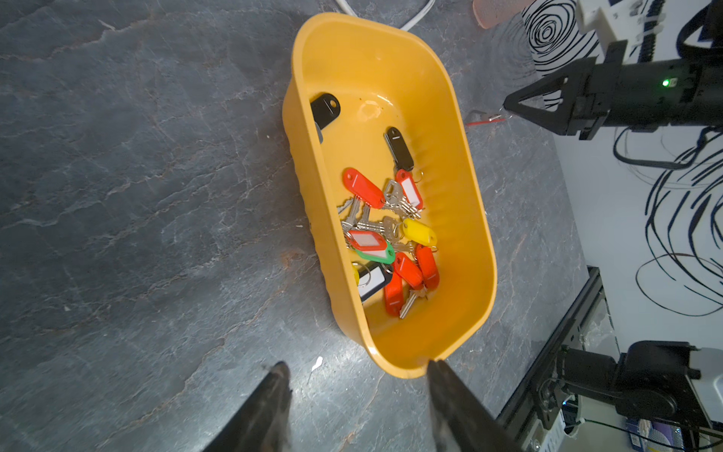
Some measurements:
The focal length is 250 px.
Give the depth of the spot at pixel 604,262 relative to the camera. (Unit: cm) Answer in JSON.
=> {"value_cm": 58.8}
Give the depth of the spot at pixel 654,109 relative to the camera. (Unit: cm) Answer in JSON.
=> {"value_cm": 25.1}
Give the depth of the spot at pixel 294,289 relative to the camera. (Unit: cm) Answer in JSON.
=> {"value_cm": 20.0}
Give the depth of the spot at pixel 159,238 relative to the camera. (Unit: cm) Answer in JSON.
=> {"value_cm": 15.8}
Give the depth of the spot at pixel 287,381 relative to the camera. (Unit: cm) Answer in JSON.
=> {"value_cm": 9.1}
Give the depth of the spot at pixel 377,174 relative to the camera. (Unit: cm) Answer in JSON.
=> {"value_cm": 25.9}
